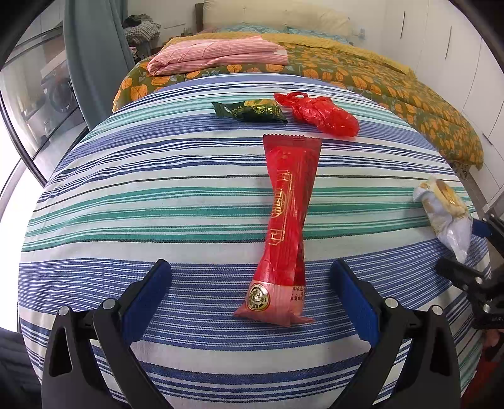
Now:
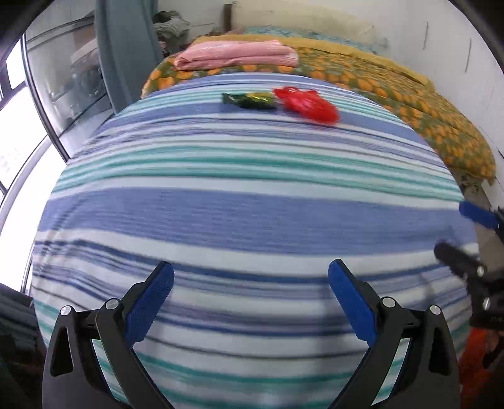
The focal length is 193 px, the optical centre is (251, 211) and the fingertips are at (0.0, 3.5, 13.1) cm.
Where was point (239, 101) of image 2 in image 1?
[236, 113]
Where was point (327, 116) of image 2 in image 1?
[347, 129]
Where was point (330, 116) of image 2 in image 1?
[349, 129]
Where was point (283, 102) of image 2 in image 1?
[290, 112]
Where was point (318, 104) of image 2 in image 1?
[335, 114]
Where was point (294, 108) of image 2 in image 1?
[306, 120]
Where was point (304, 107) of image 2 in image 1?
[319, 119]
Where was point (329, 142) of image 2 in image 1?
[357, 166]
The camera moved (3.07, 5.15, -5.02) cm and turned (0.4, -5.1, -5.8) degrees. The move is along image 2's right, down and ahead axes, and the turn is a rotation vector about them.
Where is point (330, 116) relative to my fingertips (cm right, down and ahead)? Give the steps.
Same point in image 1: (349, 129)
Lens distortion: too large to triangulate
Estimated depth ≈ 22.6 cm
Right of the camera ≈ 10.9 cm
Down from the camera ≈ -13.1 cm
Offset = (right, down, depth) − fingertips = (10.9, -13.1, 22.6) − (0.0, 3.5, 13.1) = (10.9, -16.6, 9.5) cm
If I closed now, would that point be between the fingertips? no
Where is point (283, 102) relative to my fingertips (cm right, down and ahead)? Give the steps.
Same point in image 1: (290, 112)
Lens distortion: noticeable, but triangulation still works here
Without the rotation = (290, 112) rotated by (-0.4, 5.1, 5.8) degrees = (318, 117)
Disparity in x = 318 − 283 = 35 px
Pixels from centre = 318 − 251 = 67 px
Depth = (focal length × move right − pixels from centre × move ahead) ÷ disparity = (193 × 3.07 − 67 × (-5.02)) ÷ 35 = (592.51 − (-336.34)) ÷ 35 = 928.85 ÷ 35 = 26.5 cm
Right of the camera ≈ 5.2 cm
Down from the camera ≈ -17.1 cm
Offset = (right, down, depth) − fingertips = (5.2, -17.1, 26.5) − (0.0, 3.5, 13.1) = (5.2, -20.6, 13.4) cm
If I closed now, would that point be between the fingertips? no
